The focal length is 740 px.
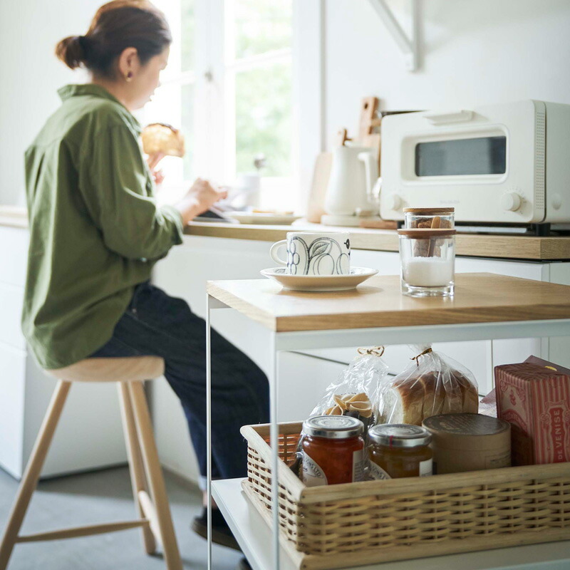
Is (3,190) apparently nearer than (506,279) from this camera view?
No

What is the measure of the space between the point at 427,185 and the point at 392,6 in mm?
815

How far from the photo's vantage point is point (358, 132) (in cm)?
229

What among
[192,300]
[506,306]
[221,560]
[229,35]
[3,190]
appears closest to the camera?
[506,306]

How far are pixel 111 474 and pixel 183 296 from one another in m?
0.78

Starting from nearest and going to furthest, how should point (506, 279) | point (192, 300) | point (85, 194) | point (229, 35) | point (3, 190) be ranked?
point (506, 279)
point (85, 194)
point (192, 300)
point (229, 35)
point (3, 190)

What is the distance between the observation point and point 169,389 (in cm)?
269

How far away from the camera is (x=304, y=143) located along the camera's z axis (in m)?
2.52

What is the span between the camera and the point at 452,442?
0.83 meters

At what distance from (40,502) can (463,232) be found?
1.75 metres

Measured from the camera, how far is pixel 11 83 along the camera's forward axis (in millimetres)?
3633

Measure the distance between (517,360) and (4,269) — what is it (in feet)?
6.77

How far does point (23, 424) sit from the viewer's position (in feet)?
8.47

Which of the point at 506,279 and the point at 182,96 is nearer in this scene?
the point at 506,279

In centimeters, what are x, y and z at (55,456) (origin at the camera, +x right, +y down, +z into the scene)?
(-84, 62, 268)

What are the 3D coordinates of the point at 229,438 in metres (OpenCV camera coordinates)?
(-0.14, 0.39, 1.85)

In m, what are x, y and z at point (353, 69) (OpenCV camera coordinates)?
(0.22, -0.68, 2.31)

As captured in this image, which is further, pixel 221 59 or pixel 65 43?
pixel 221 59

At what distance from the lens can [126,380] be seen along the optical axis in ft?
5.89

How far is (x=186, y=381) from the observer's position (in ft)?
6.07

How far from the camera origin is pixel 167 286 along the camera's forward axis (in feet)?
8.54

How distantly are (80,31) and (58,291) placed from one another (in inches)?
90.3

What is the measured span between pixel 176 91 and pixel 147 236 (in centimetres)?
186
